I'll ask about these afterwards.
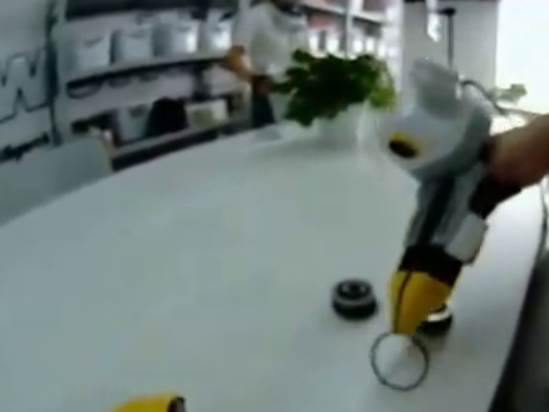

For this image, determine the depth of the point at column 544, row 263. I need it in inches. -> ~12.0 in.
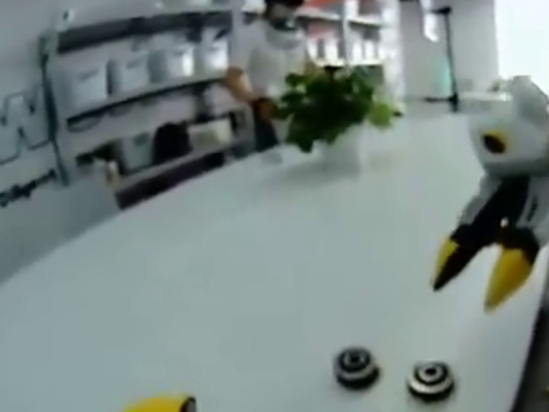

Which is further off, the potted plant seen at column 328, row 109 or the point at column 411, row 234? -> The potted plant seen at column 328, row 109.
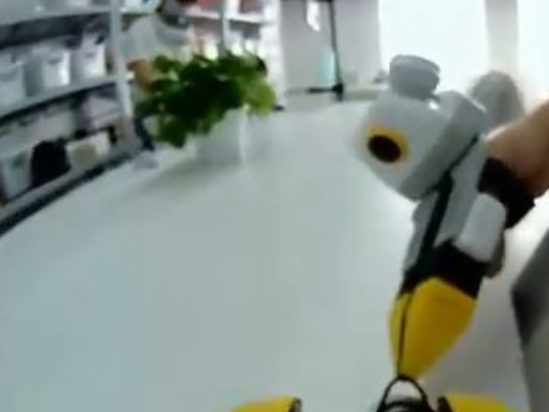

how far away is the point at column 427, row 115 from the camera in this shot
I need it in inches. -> ~7.1 in.
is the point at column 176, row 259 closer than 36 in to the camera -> Yes.
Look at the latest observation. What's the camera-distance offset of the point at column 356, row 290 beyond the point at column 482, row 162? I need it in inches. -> ~5.0 in.
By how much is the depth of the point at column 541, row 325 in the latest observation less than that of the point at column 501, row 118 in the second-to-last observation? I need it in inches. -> 1.5 in.
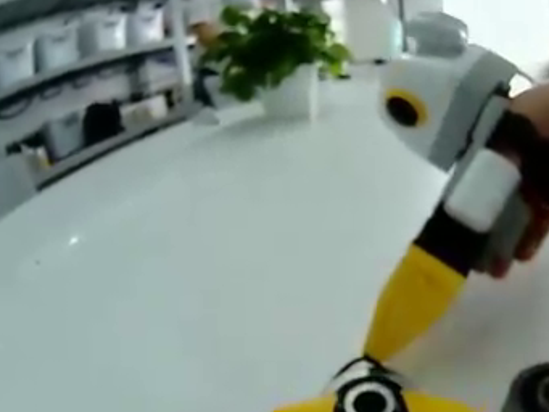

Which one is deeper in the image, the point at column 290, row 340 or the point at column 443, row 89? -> The point at column 290, row 340.
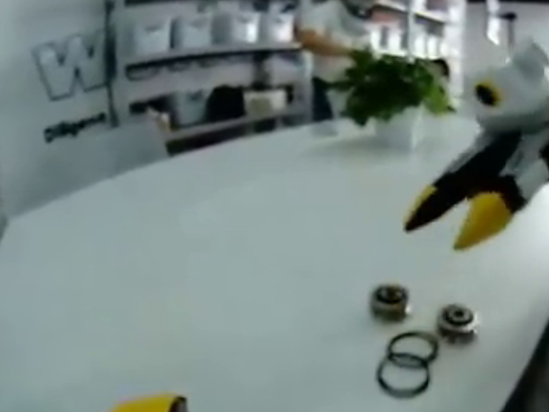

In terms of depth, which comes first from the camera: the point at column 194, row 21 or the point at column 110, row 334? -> The point at column 110, row 334.
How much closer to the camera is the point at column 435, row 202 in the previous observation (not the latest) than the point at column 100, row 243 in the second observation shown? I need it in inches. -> 23.0 in.
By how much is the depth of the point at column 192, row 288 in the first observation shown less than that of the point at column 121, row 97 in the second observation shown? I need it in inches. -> 62.6 in.
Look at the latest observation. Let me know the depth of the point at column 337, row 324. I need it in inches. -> ~12.4 in.
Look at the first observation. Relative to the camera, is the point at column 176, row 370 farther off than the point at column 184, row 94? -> No.
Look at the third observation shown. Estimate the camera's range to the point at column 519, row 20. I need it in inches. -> ~136.8 in.
